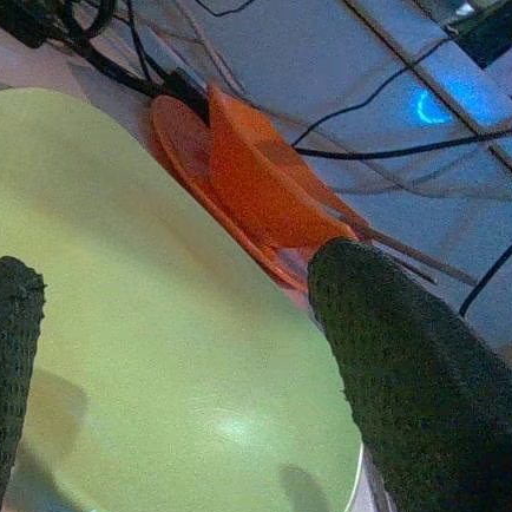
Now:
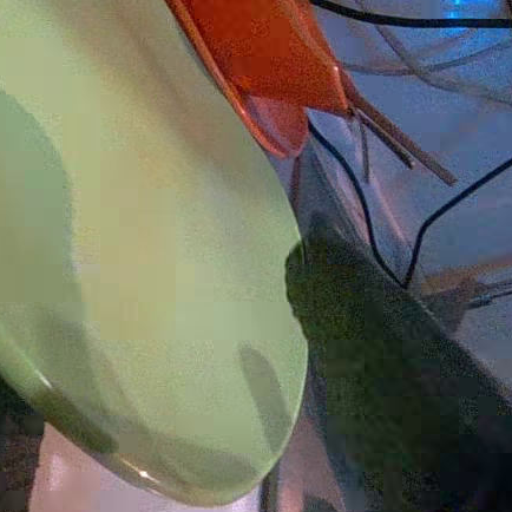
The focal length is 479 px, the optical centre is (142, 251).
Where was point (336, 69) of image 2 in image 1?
[342, 220]
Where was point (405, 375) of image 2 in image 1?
on the gripper
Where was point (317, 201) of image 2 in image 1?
hidden
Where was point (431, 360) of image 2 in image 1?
on the gripper
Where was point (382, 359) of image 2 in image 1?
on the gripper
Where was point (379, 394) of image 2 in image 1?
on the gripper
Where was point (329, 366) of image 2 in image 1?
on the gripper
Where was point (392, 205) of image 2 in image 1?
hidden
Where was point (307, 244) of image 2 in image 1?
on the gripper
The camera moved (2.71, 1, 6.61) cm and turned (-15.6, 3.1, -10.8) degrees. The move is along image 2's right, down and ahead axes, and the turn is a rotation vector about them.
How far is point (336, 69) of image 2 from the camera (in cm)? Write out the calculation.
Match in image 1: (342, 220)
Lens distortion: small
Without the rotation = (342, 220) rotated by (15.6, -3.1, 10.8) degrees = (335, 124)
Disparity in y = 124 - 69 = 55 px
Pixels from centre = 124 - 251 = -127 px
Depth = (focal length * move down - pixels from centre * move ahead) / disparity = (479 * 1 - (-127) * 6.61) / 55 = (479 - (-839.47)) / 55 = 1318.47 / 55 = 24.0 cm
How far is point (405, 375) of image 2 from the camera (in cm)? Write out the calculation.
Match in image 1: it moves with the camera, so can't triangulate
Depth ≈ 6.3 cm
